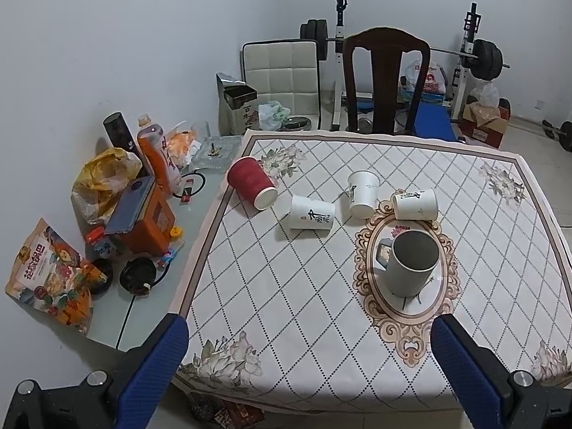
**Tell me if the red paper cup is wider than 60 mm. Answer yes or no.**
yes

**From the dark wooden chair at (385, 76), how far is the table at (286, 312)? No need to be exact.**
1199 mm

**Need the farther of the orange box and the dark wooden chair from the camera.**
the dark wooden chair

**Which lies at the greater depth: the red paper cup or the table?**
the red paper cup

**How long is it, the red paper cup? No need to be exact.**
131 mm

